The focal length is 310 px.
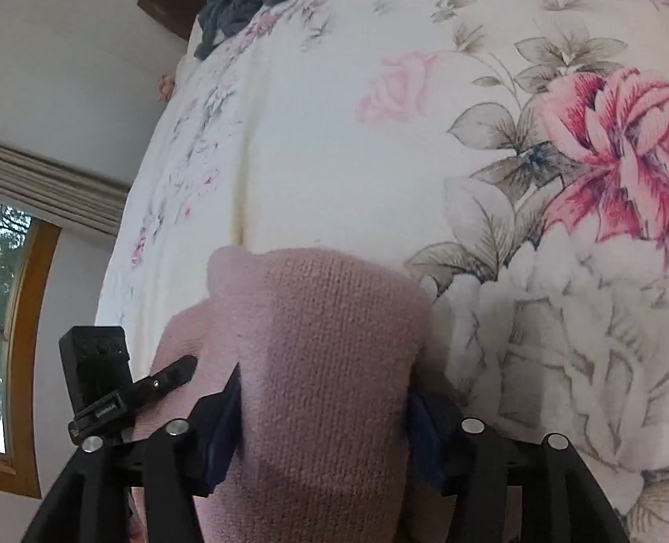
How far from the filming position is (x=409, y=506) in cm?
10.1

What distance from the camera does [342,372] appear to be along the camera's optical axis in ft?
0.301

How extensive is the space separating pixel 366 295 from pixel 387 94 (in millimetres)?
165

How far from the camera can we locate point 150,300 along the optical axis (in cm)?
44.4

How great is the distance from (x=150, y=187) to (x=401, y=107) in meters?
0.791

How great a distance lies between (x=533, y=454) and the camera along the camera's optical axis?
0.196 feet

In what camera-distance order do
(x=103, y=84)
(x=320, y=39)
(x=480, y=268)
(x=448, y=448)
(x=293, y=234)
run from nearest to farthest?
1. (x=448, y=448)
2. (x=480, y=268)
3. (x=293, y=234)
4. (x=320, y=39)
5. (x=103, y=84)

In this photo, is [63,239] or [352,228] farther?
[63,239]

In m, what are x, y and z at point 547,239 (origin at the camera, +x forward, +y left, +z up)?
(0.101, -0.085, 0.014)

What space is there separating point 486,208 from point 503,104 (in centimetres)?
6.5

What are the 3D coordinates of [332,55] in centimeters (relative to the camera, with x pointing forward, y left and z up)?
(27.7, 0.0, 23.9)

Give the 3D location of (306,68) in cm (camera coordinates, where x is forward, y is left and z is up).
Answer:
(31.9, 3.2, 25.3)

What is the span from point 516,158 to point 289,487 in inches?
6.41

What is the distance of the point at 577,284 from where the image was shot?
3.39 inches

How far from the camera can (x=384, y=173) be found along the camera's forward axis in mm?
175

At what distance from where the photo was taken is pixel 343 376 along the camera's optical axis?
92mm

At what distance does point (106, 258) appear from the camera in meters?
1.236

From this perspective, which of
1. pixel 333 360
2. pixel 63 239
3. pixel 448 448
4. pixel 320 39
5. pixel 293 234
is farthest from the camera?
pixel 63 239

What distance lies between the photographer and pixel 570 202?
9.5cm

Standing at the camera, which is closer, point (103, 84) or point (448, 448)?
point (448, 448)

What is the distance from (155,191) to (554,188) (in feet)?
2.637

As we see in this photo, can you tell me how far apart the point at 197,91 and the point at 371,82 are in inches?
29.52

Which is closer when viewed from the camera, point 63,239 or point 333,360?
point 333,360
